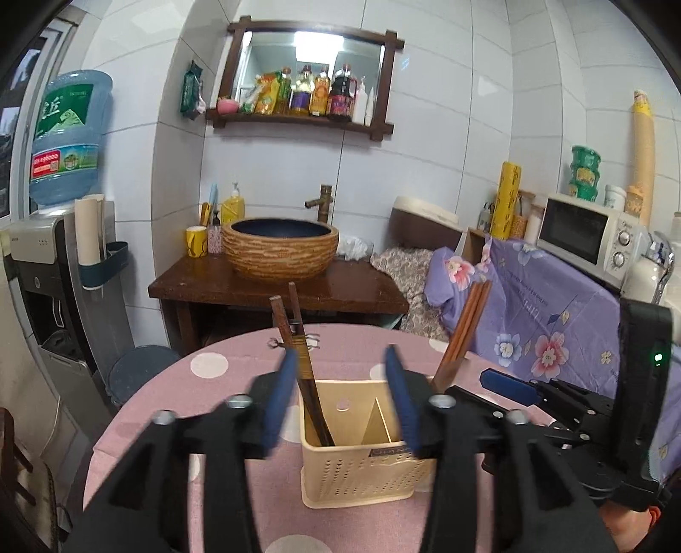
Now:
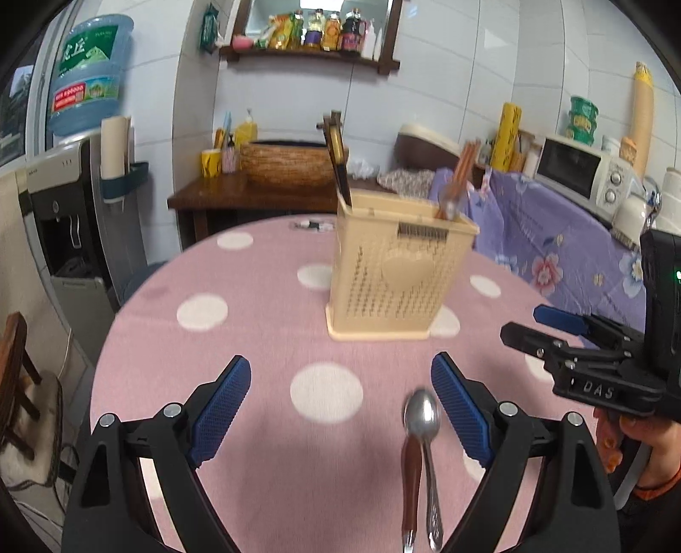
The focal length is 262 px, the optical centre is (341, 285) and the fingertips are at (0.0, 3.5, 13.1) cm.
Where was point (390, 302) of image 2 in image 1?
[367, 485]
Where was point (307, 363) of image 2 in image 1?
[280, 537]
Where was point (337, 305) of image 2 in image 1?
[308, 488]
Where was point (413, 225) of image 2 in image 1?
[389, 448]
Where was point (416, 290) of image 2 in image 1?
[395, 476]
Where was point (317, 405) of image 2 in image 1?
out of view
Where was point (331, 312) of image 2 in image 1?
[305, 481]
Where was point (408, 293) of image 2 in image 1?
[386, 480]
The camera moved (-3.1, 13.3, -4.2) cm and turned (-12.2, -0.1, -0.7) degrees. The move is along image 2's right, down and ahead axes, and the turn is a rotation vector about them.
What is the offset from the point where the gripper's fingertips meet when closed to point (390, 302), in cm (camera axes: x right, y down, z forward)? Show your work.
Same point in image 1: (367, 485)
Lens distortion: too large to triangulate
Estimated depth ≈ 27.9 cm
Right of the camera ≈ 5.4 cm
Down from the camera ≈ 1.8 cm
Offset = (right, down, depth) - fingertips = (5.4, 1.8, 27.9) - (0.0, 3.5, 13.1) = (5.4, -1.7, 14.8) cm
Is that point where the fingertips would close? no
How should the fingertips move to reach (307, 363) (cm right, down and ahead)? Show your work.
Same point in image 1: (280, 537)
Lens distortion: too large to triangulate
Estimated depth ≈ 26.6 cm
Right of the camera ≈ -3.5 cm
Down from the camera ≈ 8.3 cm
Offset = (right, down, depth) - fingertips = (-3.5, 8.3, 26.6) - (0.0, 3.5, 13.1) = (-3.5, 4.8, 13.5) cm
Is that point where the fingertips would close? no
